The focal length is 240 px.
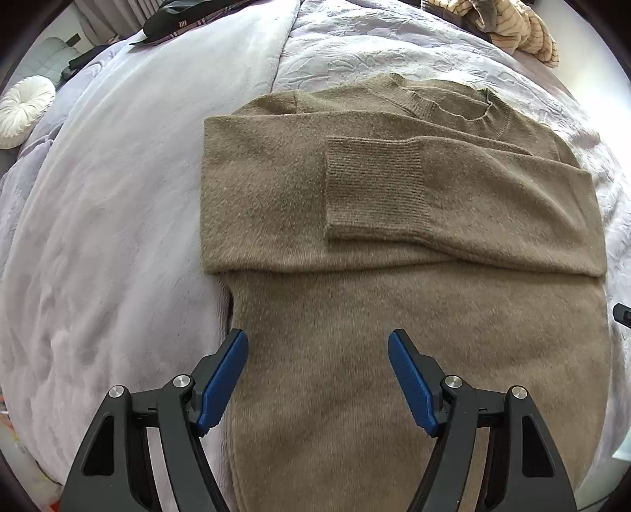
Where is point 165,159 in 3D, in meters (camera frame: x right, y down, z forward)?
(-0.166, -0.121, 0.212)

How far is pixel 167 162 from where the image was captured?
0.693 feet

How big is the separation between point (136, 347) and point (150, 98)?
13.53 inches

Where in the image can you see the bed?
(98, 236)

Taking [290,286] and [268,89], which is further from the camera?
[268,89]

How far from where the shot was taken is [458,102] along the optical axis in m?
0.21

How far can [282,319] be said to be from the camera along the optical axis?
168mm

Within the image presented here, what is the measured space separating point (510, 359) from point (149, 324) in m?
0.31

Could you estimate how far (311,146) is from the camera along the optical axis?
19.1 centimetres

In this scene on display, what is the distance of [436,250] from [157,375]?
250mm

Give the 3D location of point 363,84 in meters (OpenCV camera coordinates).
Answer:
(0.053, -0.208, 0.214)

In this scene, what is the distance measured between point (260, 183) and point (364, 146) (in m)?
0.09

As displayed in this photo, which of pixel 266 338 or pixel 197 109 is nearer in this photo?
pixel 266 338

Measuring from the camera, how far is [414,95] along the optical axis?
0.21 meters

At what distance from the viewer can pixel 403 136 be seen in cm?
19.5

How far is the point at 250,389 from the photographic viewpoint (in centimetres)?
15.4

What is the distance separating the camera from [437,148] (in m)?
0.18

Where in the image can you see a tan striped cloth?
(524, 31)

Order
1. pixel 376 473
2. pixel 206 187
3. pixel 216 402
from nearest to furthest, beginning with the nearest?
pixel 216 402 < pixel 376 473 < pixel 206 187
